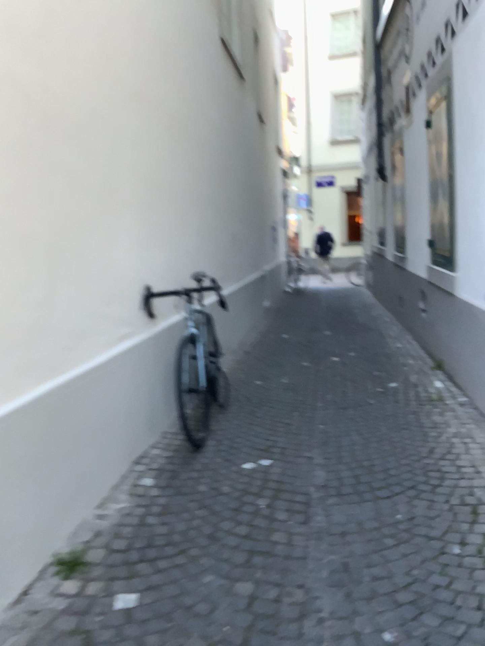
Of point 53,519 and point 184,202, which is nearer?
point 53,519

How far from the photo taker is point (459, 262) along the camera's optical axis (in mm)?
4082

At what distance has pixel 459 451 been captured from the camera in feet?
10.0

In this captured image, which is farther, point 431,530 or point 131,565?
point 431,530

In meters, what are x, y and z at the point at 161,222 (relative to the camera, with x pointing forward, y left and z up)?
(3.85, 0.57, 0.67)

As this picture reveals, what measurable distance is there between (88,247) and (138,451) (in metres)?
1.25

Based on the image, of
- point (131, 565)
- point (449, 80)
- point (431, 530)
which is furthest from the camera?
point (449, 80)

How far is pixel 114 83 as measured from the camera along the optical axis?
2982 mm

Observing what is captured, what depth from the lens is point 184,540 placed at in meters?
2.30

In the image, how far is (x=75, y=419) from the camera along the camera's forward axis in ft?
7.95

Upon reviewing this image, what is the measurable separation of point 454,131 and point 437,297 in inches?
56.0

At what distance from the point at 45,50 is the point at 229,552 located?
2.22 metres

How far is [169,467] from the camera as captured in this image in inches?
119

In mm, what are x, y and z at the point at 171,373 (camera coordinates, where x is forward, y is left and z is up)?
(3730, 480, -397)

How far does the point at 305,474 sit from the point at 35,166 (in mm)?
2025

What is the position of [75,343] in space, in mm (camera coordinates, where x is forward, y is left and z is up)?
(2498, 764, -126)

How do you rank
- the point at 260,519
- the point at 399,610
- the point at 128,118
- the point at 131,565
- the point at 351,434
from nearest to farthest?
the point at 399,610 → the point at 131,565 → the point at 260,519 → the point at 128,118 → the point at 351,434

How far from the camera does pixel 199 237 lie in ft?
16.1

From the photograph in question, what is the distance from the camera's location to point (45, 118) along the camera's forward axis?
2.26 metres

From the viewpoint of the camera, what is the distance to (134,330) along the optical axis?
10.7 ft

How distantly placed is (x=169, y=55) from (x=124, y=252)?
1.84m

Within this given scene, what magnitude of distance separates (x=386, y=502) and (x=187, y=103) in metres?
3.51

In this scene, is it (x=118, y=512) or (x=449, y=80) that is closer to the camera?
(x=118, y=512)
